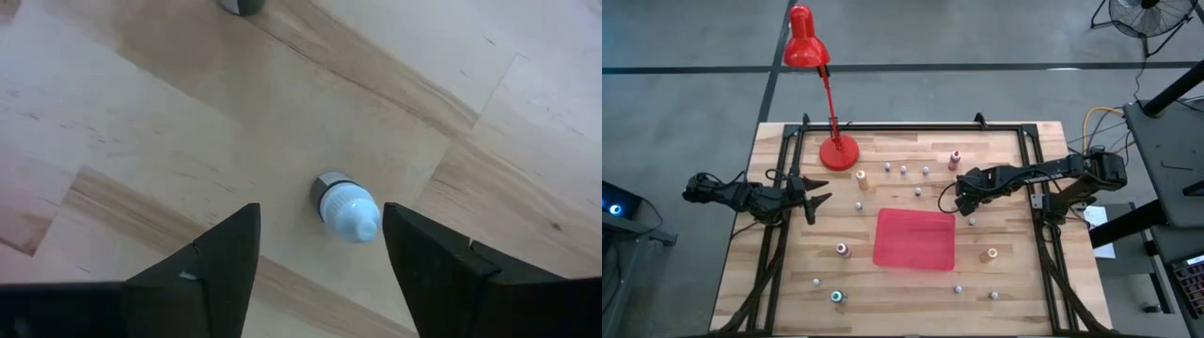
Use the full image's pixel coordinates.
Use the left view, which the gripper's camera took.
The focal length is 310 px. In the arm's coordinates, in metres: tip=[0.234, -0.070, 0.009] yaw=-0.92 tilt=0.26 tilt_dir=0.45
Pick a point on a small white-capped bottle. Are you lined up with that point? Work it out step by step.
Small white-capped bottle: pixel (344, 206)
Where the gripper would land: (329, 221)
Gap right in the image ≈ 0.004 m
Gap up in the image ≈ 0.008 m
Image right, in the arm's axes = (cos(yaw), sin(yaw)) = (cos(-0.92), sin(-0.92)) = (0.606, -0.796)
Image up, in the arm's axes = (-sin(yaw), cos(yaw)) = (0.796, 0.606)
Move = gap right · image right + gap up · image up = 0.004 · (0.606, -0.796) + 0.008 · (0.796, 0.606) = (0.009, 0.002) m
New position = tip + move = (0.234, -0.070) + (0.009, 0.002) = (0.243, -0.068) m
Length of the move = √(0.009² + 0.002²) = 0.009 m
Lined up (within 0.02 m)? 0.009 < 0.02, so yes
